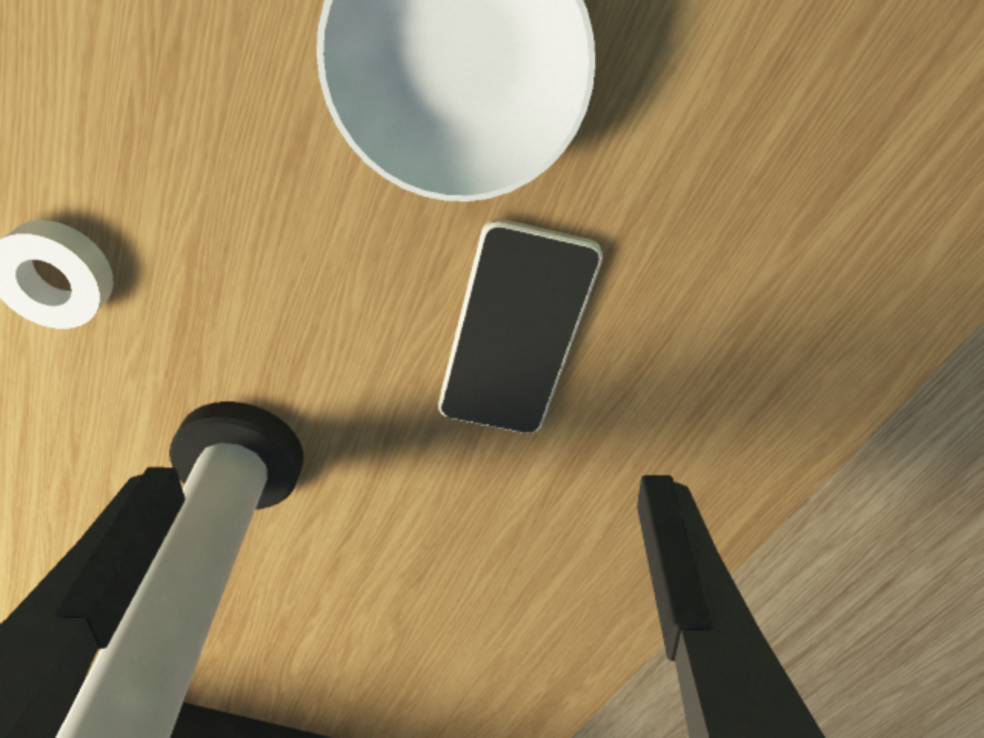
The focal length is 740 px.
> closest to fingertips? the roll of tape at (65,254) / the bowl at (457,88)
The bowl.
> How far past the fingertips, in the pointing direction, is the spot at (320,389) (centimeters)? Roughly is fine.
About 31cm.
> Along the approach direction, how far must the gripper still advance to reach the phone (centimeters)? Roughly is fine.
About 30cm.
